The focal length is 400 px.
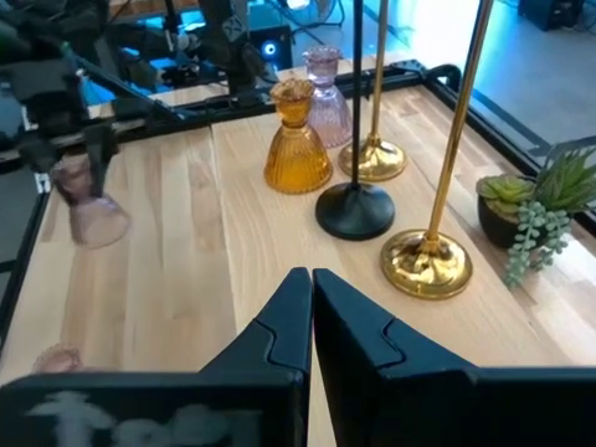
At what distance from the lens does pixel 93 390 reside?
0.033m

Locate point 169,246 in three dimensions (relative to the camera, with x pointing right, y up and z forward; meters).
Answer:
(-0.177, -0.032, 0.549)

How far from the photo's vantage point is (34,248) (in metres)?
0.560

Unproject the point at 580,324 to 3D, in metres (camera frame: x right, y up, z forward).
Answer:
(0.294, -0.106, 0.432)

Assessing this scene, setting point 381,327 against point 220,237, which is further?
point 220,237

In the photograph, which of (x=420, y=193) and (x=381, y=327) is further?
(x=420, y=193)

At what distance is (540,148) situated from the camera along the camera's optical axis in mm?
2046

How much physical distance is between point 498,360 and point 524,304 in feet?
0.764

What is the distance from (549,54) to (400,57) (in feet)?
8.353

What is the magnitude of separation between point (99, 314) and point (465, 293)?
40.4 cm

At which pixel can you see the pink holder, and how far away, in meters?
(88,206), 0.427 meters

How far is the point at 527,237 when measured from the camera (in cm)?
45.2

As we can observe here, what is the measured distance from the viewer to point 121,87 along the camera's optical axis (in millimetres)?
685

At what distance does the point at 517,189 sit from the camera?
1.538 ft

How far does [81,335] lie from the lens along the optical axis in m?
0.453

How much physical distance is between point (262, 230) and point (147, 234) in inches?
11.14

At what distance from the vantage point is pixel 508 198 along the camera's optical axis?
0.472m

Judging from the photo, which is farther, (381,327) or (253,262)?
(253,262)
